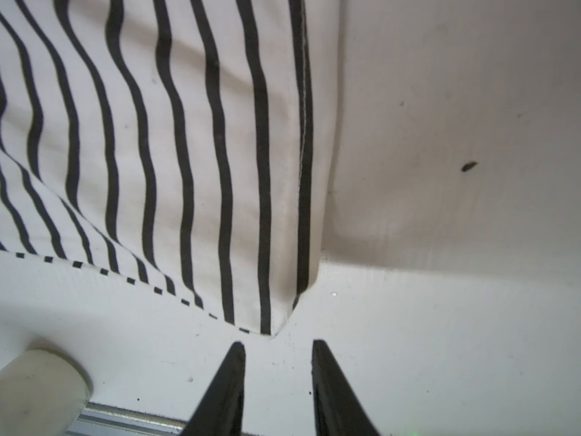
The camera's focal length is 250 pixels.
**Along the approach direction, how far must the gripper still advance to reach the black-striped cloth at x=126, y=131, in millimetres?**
51

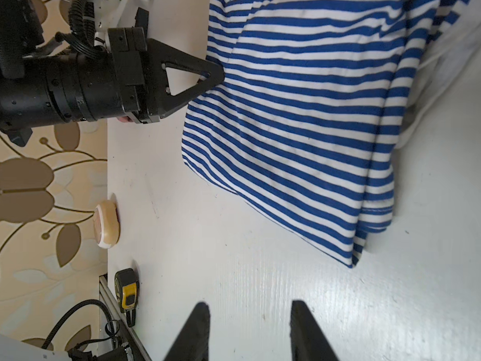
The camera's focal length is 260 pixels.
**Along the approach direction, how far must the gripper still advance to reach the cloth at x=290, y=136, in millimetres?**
130

